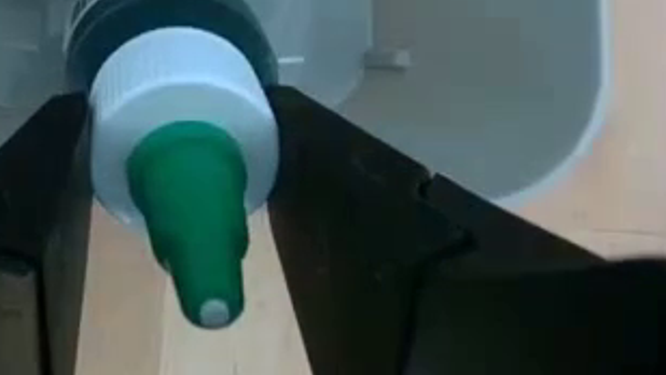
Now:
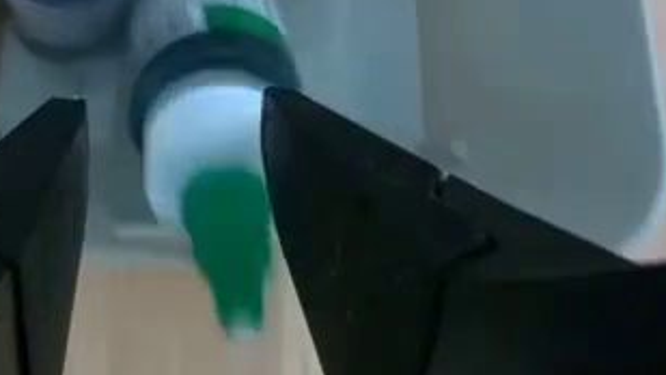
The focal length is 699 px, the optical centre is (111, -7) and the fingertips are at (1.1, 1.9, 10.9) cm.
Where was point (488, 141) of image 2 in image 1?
[431, 52]
